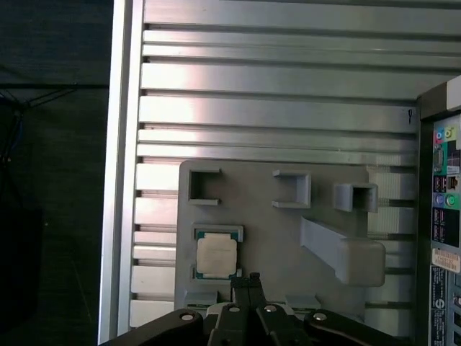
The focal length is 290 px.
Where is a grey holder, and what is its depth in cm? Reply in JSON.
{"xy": [357, 259], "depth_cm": 18.6}
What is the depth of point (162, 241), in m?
0.335
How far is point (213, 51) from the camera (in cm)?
34.0
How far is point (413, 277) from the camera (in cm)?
32.2
